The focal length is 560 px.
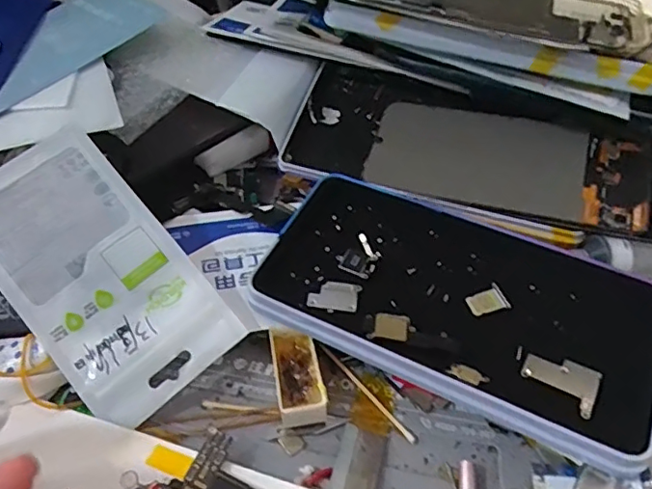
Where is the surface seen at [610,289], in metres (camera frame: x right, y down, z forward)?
(0.137, 0.022, 0.282)

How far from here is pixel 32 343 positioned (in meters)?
0.261

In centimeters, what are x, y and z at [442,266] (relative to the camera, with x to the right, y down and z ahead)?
(6.0, 1.2, 29.8)

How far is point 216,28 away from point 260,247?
0.601ft

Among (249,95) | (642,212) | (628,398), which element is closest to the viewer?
(628,398)

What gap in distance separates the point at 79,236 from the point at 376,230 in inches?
6.16

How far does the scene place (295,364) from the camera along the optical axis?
0.906ft

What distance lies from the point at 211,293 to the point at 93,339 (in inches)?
2.39

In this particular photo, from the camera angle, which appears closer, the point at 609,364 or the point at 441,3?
the point at 609,364

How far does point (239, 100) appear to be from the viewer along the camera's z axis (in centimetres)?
35.6

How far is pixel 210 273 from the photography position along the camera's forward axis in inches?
11.63

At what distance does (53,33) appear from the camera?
35.7cm

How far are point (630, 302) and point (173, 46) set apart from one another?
0.319 meters

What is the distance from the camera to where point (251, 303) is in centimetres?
28.7

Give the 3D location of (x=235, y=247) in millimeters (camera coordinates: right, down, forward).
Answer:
(-51, 2, 308)

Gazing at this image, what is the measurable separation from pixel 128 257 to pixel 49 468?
101 millimetres

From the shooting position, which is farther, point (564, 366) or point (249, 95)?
point (249, 95)

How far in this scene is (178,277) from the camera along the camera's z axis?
0.898 feet

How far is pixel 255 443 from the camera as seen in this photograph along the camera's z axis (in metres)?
0.258

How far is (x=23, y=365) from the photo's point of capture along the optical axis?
0.842 feet

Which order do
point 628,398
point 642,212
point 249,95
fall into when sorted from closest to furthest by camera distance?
point 628,398 → point 642,212 → point 249,95

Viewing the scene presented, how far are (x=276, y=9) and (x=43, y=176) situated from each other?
0.691 feet
